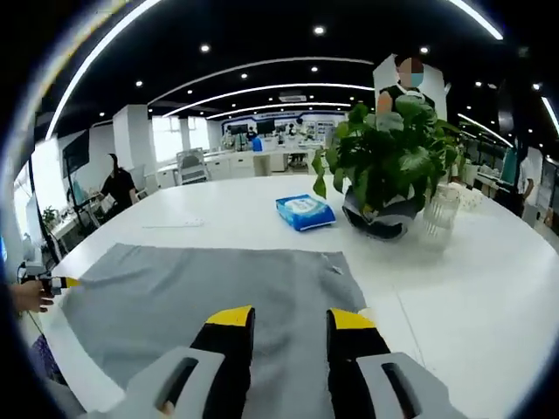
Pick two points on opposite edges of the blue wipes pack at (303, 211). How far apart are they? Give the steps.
True size ~ 12.8 cm
Endpoints: (281, 216), (330, 206)
Size in the image = sqrt((330 - 281)**2 + (216 - 206)**2) = 50 px
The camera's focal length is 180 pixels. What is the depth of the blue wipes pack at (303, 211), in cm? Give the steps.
Depth = focal length * true size / size in the image = 180 * 12.8 / 50 = 46.1 cm
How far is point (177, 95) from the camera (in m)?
3.147
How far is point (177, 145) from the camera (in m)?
4.804
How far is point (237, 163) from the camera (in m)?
2.522
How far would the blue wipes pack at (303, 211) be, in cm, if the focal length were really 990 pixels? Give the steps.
Depth = focal length * true size / size in the image = 990 * 12.8 / 50 = 253.4 cm
